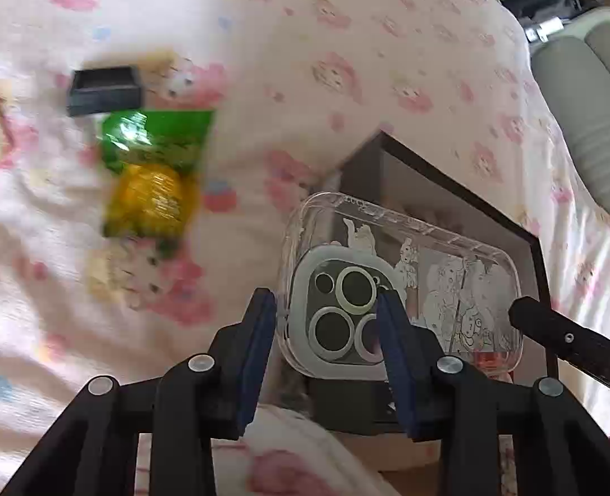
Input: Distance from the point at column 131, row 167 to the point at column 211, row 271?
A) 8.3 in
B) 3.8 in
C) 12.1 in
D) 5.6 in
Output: B)
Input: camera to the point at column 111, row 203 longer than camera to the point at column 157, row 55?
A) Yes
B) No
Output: B)
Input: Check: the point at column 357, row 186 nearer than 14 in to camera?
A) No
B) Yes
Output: B)
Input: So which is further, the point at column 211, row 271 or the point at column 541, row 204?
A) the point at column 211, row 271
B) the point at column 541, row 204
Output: B)
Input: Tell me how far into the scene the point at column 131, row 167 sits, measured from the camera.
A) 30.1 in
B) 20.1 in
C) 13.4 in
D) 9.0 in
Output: D)
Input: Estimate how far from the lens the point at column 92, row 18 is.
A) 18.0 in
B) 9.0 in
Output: B)
